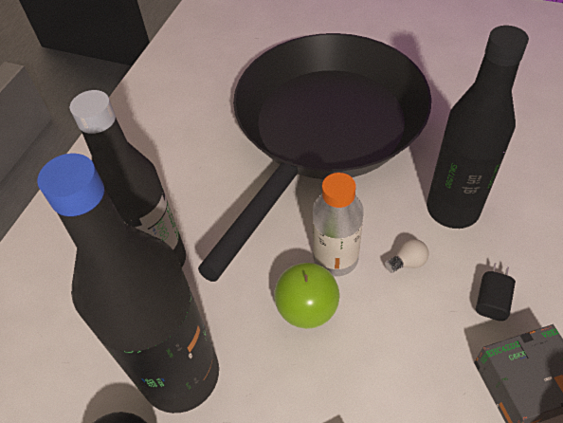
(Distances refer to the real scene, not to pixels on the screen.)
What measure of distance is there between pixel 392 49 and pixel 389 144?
0.135 m

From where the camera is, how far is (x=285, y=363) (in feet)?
1.781

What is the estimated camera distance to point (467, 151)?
52.2 cm

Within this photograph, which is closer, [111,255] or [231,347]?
[111,255]

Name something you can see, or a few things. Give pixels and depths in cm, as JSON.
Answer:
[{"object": "bulb", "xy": [408, 256], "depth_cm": 57.4}, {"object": "plug", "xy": [496, 295], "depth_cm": 54.4}, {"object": "bottle", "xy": [132, 291], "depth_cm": 35.8}]

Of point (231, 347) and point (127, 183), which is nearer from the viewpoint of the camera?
point (127, 183)

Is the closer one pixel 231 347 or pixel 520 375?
pixel 520 375

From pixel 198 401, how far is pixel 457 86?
0.513 metres

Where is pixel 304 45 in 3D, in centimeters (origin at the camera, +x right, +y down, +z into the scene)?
(3.1, -22.4, 75.8)

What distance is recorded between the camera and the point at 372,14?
2.781 ft

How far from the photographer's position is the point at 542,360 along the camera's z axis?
0.491m

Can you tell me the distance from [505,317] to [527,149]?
0.776 feet

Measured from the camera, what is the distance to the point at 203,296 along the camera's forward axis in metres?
0.589

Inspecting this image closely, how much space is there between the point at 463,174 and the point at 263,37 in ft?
1.351

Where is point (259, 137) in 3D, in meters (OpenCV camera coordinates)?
(-0.028, -0.093, 0.703)

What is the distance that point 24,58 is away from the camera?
2293mm

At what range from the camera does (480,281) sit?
0.582 metres

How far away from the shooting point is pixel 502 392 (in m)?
0.488
